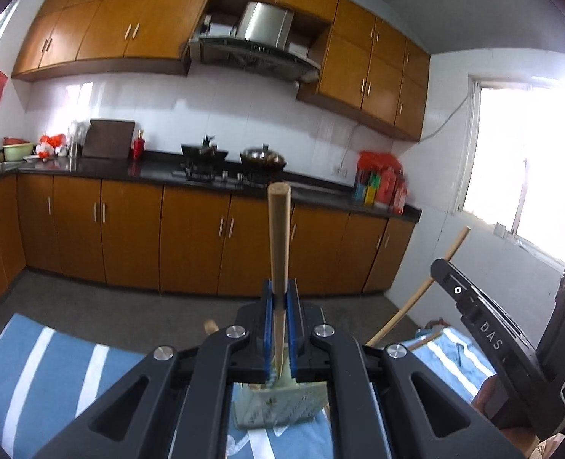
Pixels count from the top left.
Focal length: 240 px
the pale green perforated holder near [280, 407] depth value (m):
0.22
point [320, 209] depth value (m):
1.40
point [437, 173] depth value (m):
1.56
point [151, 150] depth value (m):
1.42
